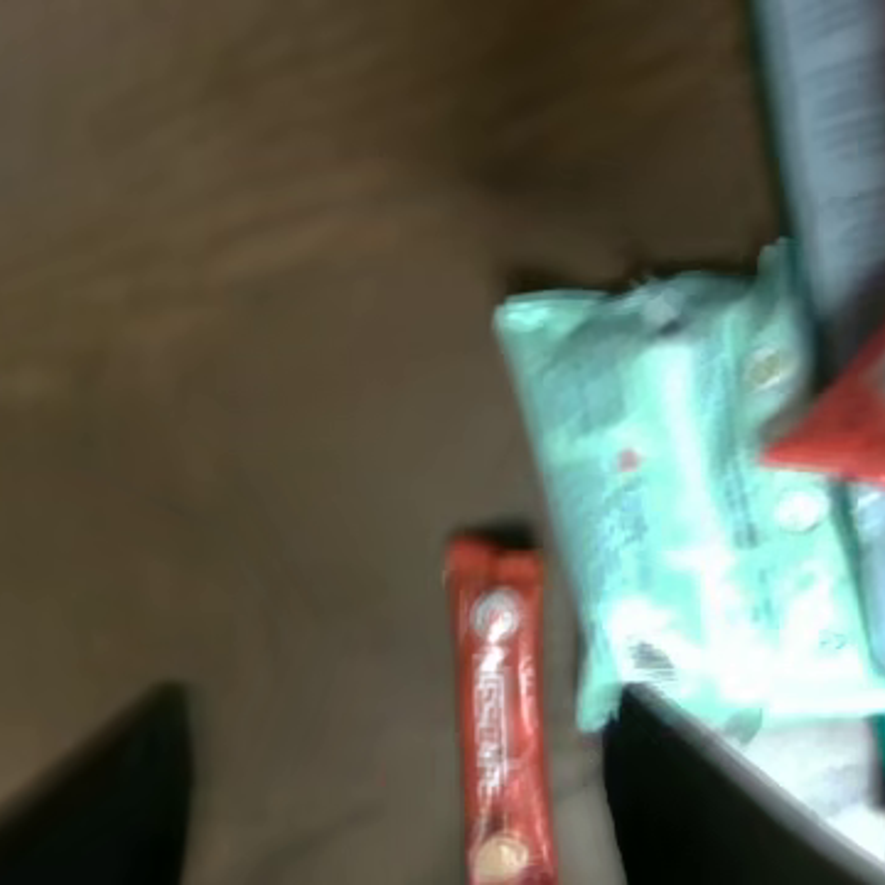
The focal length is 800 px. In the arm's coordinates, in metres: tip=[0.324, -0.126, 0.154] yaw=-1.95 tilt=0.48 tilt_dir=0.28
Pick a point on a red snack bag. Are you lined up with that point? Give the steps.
Red snack bag: pixel (492, 576)
Going straight down, the gripper lands at: (546, 513)
Gap right in the image ≈ -0.016 m
Gap up in the image ≈ -0.020 m
Image right, in the arm's axes = (cos(yaw), sin(yaw)) = (cos(-1.95), sin(-1.95)) = (-0.370, -0.929)
Image up, in the arm's axes = (-sin(yaw), cos(yaw)) = (0.929, -0.370)
Move = gap right × image right + gap up × image up = -0.016 × (-0.370, -0.929) + (-0.020) × (0.929, -0.370) = (-0.013, 0.022) m
New position = tip + move = (0.324, -0.126) + (-0.013, 0.022) = (0.311, -0.104) m
Distance to move = √((-0.013)² + 0.022²) = 0.026 m
Lined up (within 0.02 m)? 0.026 ≥ 0.02, so no
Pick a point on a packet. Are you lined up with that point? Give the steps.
Packet: pixel (662, 372)
Going straight down, the gripper lands at: (546, 513)
Gap right in the image ≈ 0.033 m
Gap up in the image ≈ 0.044 m
Image right, in the arm's axes = (cos(yaw), sin(yaw)) = (cos(-1.95), sin(-1.95)) = (-0.370, -0.929)
Image up, in the arm's axes = (-sin(yaw), cos(yaw)) = (0.929, -0.370)
Move = gap right × image right + gap up × image up = 0.033 × (-0.370, -0.929) + 0.044 × (0.929, -0.370) = (0.029, -0.047) m
New position = tip + move = (0.324, -0.126) + (0.029, -0.047) = (0.353, -0.173) m
Distance to move = √(0.029² + (-0.047)²) = 0.055 m
Lined up (within 0.02 m)? 0.055 ≥ 0.02, so no
